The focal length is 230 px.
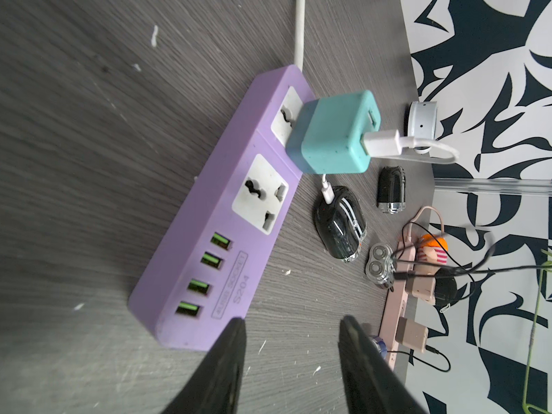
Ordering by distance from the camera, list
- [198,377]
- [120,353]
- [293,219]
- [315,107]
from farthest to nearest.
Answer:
[293,219]
[315,107]
[120,353]
[198,377]

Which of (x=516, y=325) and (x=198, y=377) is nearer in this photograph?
(x=198, y=377)

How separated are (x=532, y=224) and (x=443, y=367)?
0.482 meters

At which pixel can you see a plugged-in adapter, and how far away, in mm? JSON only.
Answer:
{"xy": [331, 136], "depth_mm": 122}

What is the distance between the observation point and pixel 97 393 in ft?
0.362

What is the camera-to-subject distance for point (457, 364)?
649mm

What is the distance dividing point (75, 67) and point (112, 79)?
0.012 m

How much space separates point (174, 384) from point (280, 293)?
0.092 m

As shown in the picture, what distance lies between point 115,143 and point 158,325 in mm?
75

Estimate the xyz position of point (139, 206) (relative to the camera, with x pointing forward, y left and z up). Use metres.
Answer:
(0.115, 0.065, 0.000)

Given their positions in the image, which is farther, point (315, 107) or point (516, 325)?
point (516, 325)

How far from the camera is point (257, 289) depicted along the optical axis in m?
0.179

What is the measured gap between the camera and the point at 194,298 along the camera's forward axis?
0.107 metres

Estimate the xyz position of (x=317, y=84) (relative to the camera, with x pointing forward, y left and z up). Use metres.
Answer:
(0.214, -0.040, 0.109)

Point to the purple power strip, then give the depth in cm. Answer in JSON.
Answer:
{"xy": [203, 251], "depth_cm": 10.8}

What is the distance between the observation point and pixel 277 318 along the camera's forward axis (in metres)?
0.201

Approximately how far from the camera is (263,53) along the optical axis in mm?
161

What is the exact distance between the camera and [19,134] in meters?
0.085

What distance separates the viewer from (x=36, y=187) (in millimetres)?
90
